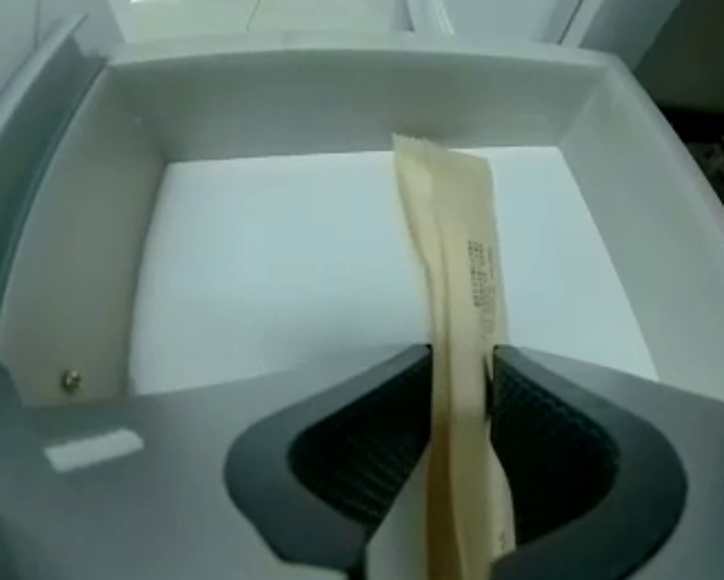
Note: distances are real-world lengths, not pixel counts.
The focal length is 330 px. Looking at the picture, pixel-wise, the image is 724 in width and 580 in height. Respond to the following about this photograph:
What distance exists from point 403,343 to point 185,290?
88mm

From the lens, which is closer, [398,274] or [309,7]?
[398,274]

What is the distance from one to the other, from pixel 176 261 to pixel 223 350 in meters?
0.042

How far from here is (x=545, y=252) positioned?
134 millimetres

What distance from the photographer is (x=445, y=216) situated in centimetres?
12.4

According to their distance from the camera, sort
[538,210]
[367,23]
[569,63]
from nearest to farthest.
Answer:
[569,63] → [538,210] → [367,23]

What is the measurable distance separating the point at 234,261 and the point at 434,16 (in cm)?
35.9

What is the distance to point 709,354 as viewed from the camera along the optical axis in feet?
0.285

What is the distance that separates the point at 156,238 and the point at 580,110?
20.6 cm

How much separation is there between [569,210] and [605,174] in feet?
0.082

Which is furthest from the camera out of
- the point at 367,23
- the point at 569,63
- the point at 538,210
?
the point at 367,23

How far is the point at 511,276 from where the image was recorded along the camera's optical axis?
132 mm

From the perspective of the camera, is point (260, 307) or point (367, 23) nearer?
point (260, 307)

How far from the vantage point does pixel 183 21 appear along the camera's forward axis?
66.1cm

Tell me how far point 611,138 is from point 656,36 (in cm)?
7.2

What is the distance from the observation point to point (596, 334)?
12.3 cm

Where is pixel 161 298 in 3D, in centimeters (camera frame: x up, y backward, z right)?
(-0.7, -13.8, -8.1)

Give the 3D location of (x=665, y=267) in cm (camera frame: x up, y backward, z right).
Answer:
(0.1, -10.0, 11.8)

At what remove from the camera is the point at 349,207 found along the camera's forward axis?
0.143 metres

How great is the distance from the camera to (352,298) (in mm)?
134

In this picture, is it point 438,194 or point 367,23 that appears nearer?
point 438,194

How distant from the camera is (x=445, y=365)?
118 mm

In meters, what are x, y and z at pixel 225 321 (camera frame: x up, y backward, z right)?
(-0.013, -0.134, -0.052)
